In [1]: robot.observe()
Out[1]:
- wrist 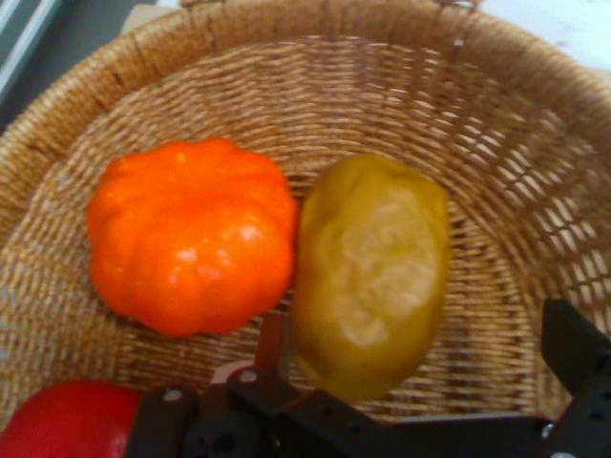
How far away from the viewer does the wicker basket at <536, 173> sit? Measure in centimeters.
~22.7 cm.
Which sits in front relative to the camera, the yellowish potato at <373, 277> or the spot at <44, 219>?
The yellowish potato at <373, 277>.
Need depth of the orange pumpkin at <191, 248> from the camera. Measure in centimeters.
~18.9 cm.
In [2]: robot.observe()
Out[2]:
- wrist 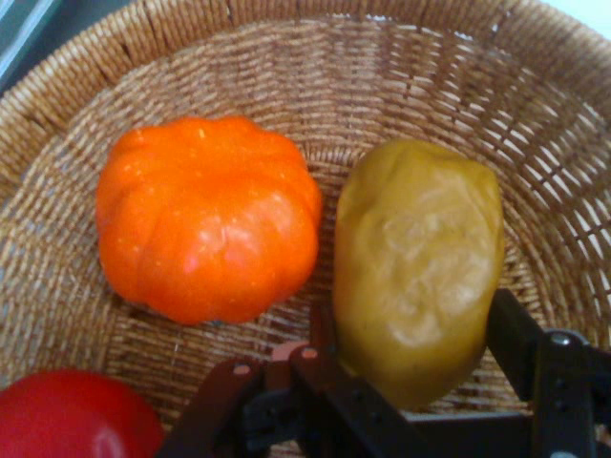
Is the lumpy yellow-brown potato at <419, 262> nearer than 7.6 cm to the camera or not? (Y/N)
N.
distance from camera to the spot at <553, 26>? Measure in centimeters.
~18.9 cm.
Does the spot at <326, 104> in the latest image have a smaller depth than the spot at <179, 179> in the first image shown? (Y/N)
N.
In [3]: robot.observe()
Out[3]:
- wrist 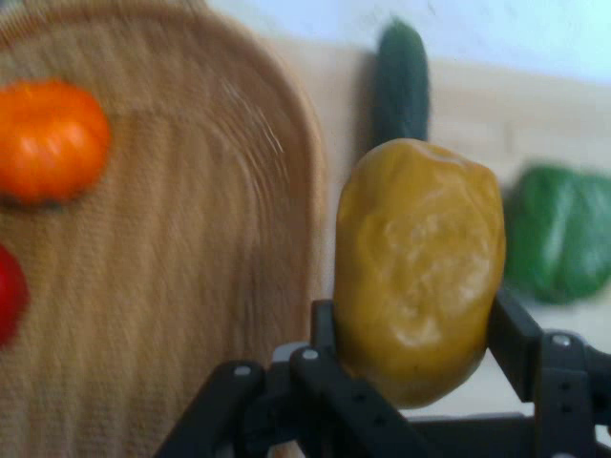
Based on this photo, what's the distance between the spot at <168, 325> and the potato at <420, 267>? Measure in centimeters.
~23.6 cm.
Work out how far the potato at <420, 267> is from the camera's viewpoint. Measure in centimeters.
~15.6 cm.
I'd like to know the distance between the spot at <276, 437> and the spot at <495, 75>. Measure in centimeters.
~35.0 cm.
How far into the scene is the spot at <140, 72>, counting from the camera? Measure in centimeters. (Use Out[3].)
~38.6 cm.
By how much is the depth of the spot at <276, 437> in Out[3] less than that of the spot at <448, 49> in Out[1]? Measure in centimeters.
8.6 cm.
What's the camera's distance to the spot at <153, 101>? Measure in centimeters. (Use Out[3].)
~39.2 cm.
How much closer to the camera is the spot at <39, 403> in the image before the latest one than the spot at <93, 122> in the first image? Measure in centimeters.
6.3 cm.
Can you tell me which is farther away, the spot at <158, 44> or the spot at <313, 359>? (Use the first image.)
The spot at <158, 44>.
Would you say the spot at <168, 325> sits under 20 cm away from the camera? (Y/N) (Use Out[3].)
N.
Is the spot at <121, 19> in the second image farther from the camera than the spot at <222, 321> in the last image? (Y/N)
N.
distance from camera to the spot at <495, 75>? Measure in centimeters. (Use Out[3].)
~41.3 cm.
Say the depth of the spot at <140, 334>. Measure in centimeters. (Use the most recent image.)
~35.4 cm.
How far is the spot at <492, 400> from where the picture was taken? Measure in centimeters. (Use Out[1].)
~23.0 cm.
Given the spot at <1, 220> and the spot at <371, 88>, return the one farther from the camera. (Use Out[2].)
The spot at <371, 88>.
